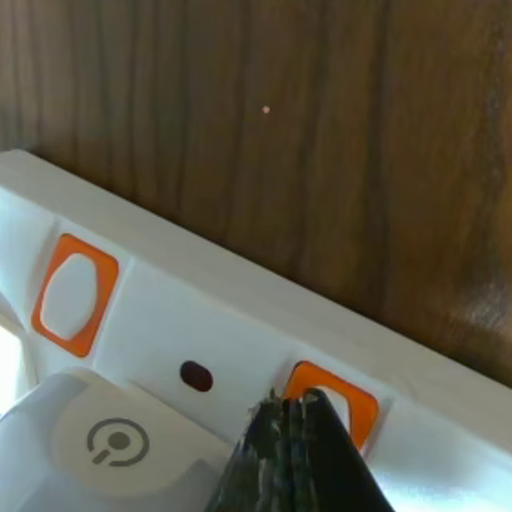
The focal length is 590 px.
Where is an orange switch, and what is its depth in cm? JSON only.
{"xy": [81, 277], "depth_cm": 11.7}
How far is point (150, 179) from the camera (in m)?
0.13
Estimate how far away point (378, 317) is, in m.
0.12
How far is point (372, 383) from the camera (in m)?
0.10
